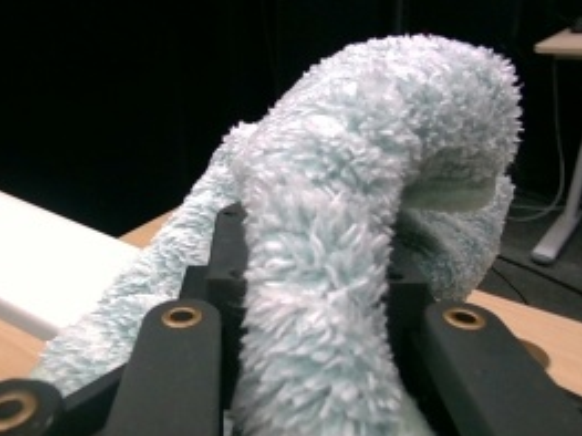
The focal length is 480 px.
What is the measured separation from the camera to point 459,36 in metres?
1.98

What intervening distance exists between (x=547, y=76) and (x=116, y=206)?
1.69 metres

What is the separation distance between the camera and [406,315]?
82mm

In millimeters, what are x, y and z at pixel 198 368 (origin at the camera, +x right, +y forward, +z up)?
(-12, 61, -19)

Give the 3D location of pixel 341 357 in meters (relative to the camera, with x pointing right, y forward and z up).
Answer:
(0.007, 0.065, -0.019)

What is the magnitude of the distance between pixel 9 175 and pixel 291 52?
1059 millimetres

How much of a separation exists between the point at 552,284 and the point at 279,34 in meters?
1.27

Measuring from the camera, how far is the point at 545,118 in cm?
200.4

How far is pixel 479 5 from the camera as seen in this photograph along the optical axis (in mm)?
1873

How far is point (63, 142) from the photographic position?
1.29 meters

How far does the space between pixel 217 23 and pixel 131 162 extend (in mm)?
554

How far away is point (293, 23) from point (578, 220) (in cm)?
132.1

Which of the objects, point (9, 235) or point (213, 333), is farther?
point (9, 235)

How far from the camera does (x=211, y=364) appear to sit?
0.204 feet

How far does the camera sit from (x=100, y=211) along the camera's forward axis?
1443 millimetres

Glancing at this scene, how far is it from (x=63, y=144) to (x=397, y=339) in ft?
4.56

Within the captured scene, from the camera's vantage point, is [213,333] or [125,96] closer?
[213,333]

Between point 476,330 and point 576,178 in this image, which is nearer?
point 476,330

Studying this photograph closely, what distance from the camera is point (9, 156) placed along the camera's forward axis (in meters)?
1.18

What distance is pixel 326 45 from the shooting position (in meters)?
1.74

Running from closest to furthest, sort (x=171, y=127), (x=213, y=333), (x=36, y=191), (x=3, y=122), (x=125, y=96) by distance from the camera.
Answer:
1. (x=213, y=333)
2. (x=3, y=122)
3. (x=36, y=191)
4. (x=125, y=96)
5. (x=171, y=127)

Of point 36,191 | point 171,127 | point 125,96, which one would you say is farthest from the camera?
point 171,127

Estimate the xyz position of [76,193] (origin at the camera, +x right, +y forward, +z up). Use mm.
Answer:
(-628, 1357, 71)
